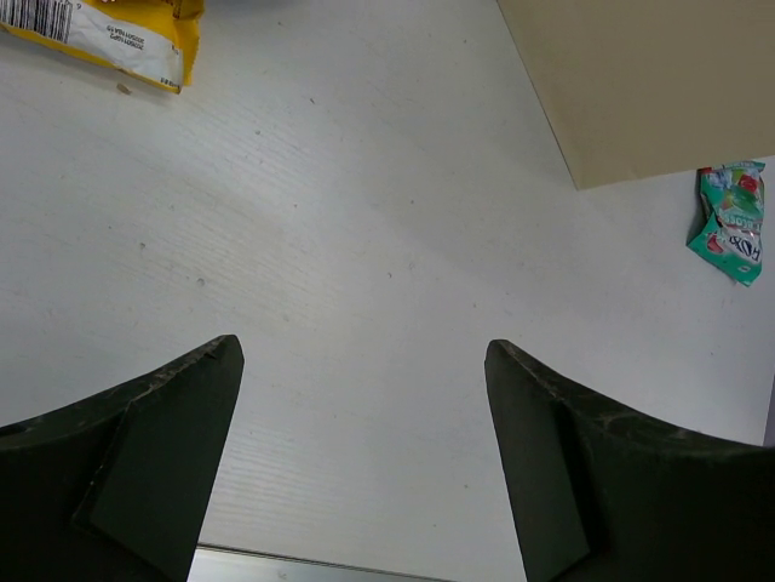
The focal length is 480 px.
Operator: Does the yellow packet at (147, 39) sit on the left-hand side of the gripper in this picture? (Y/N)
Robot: Y
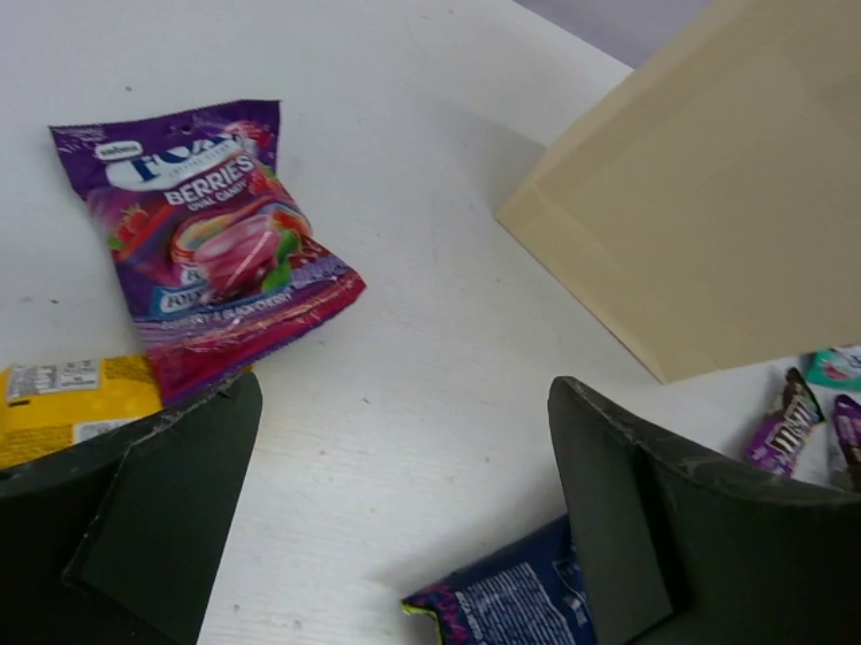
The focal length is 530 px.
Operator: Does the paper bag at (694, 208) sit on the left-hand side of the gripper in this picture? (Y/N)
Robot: N
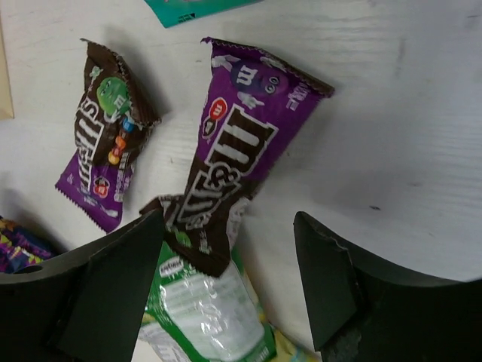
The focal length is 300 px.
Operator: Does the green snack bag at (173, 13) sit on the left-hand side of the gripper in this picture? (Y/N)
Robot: Y
